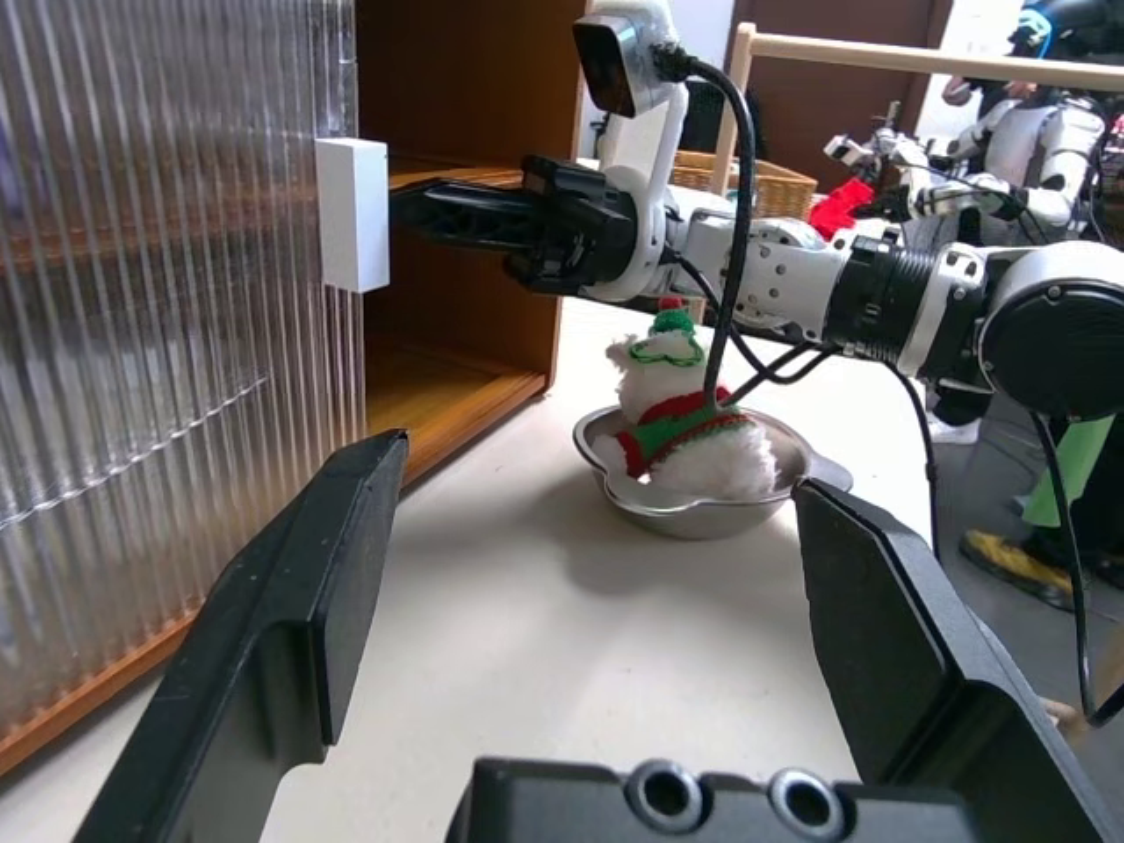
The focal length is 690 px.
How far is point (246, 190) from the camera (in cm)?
22.1
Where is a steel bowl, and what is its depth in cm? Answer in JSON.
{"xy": [661, 510], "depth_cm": 34.6}
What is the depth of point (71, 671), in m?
0.216
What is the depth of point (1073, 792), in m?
0.060
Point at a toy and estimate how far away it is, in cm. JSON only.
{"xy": [692, 448], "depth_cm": 35.7}
